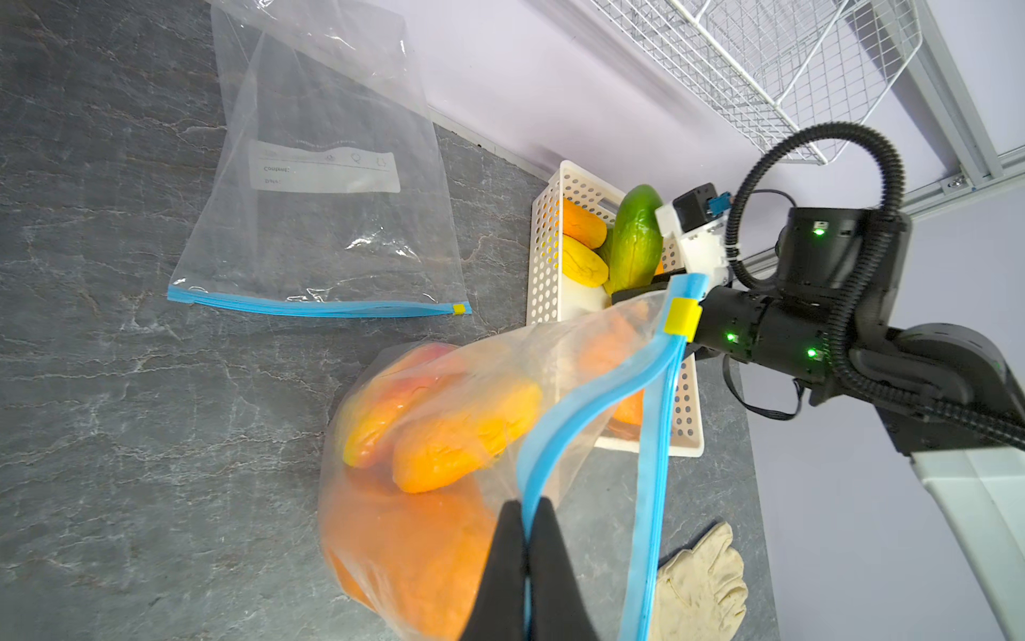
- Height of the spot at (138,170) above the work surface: 0.0 cm
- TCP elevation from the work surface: 29.3 cm
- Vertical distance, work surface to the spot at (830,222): 31.7 cm
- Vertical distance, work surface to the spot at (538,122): 4.9 cm
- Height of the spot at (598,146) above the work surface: 6.7 cm
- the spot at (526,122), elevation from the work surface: 3.9 cm
